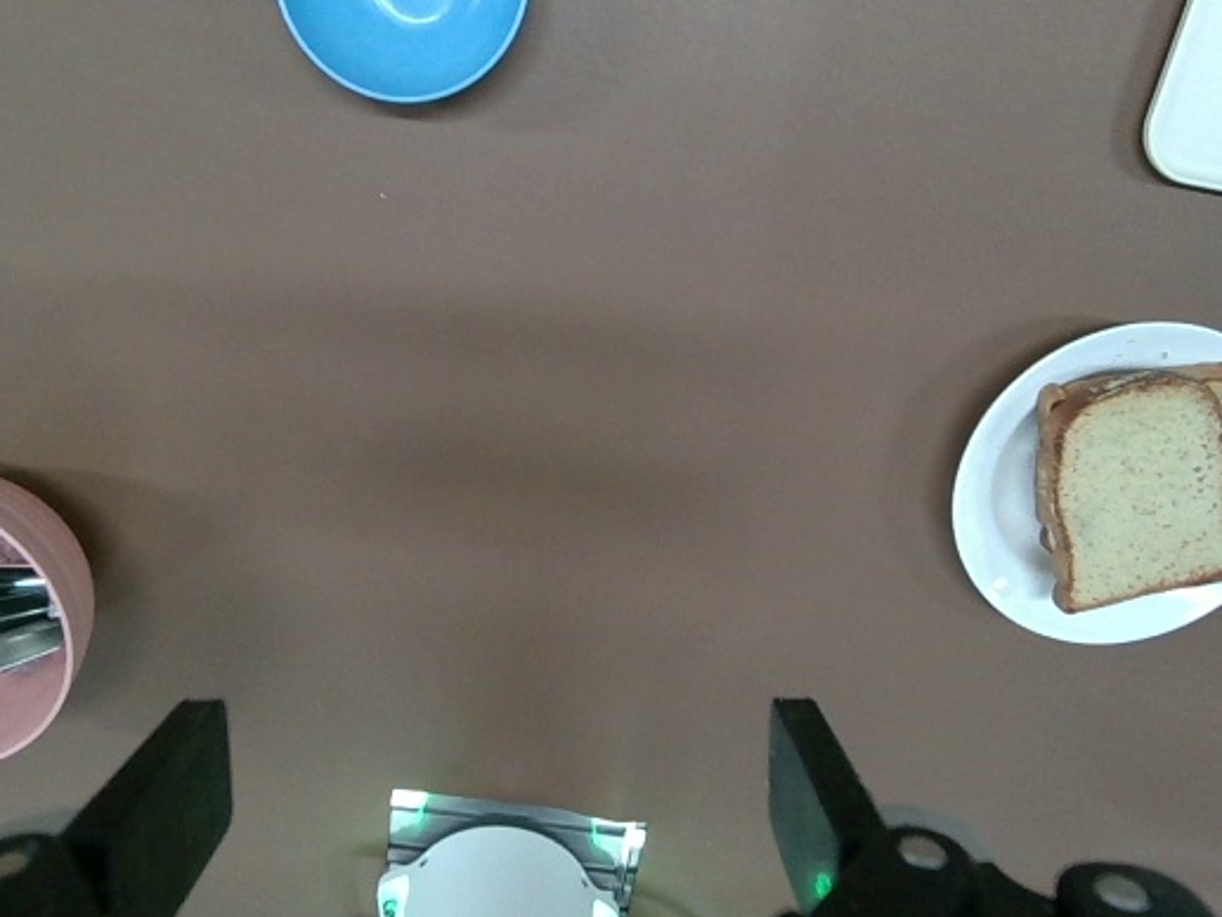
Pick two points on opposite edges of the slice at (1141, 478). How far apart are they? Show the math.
Real size ~ 14.0 cm
Endpoints: (1133, 373), (1150, 592)
Apparent size = sqrt((1150 - 1133)**2 + (592 - 373)**2) = 220 px
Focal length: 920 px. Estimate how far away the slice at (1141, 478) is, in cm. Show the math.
Distance = focal length * real size / apparent size = 920 * 14.0 / 220 = 58.5 cm
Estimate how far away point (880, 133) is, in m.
0.551
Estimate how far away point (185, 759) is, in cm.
13.3
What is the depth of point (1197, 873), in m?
0.708
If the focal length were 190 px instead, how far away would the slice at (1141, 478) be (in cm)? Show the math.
Distance = focal length * real size / apparent size = 190 * 14.0 / 220 = 12.1 cm
